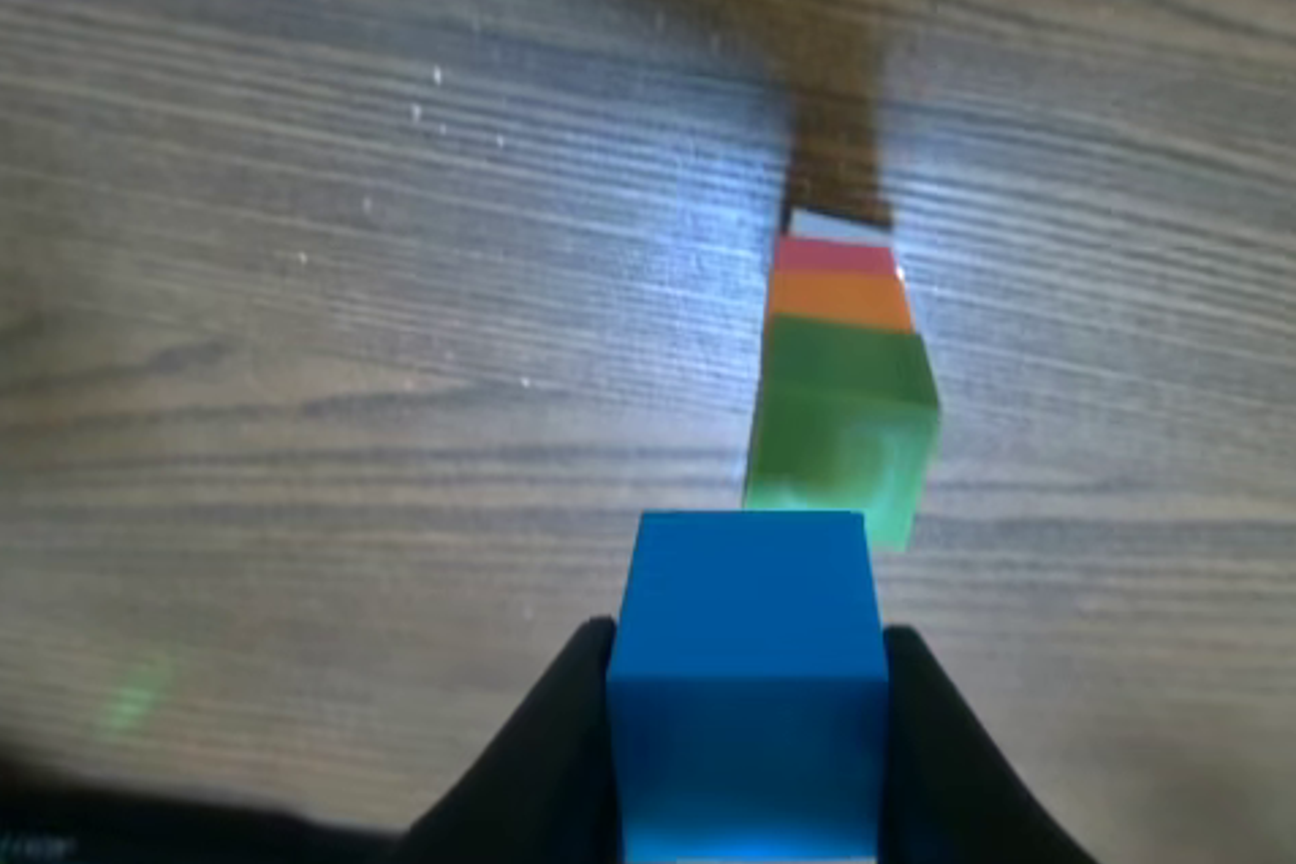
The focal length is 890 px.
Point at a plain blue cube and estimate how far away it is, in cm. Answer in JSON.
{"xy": [748, 683], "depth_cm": 7.8}
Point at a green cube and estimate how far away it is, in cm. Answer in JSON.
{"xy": [846, 425], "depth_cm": 12.9}
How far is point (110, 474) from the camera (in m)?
0.260
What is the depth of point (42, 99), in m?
0.210
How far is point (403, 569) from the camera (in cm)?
27.4
